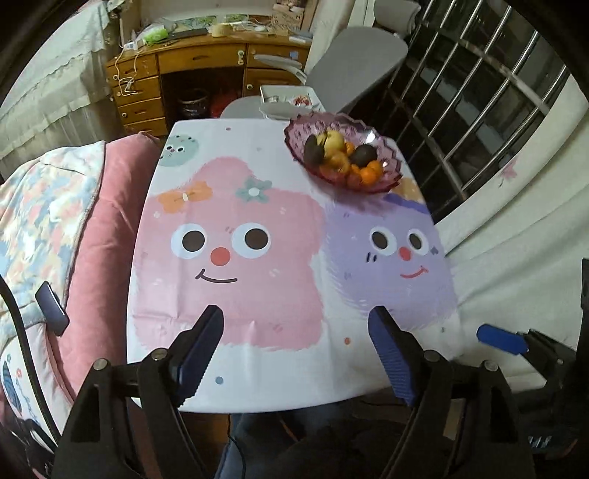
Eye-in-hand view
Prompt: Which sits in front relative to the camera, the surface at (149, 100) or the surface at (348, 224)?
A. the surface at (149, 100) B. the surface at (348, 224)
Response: B

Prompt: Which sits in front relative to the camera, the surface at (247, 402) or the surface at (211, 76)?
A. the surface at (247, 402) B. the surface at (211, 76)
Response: A

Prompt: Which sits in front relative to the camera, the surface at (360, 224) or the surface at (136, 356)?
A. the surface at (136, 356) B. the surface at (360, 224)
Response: A

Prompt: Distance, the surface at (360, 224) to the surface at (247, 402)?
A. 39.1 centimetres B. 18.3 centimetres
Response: A

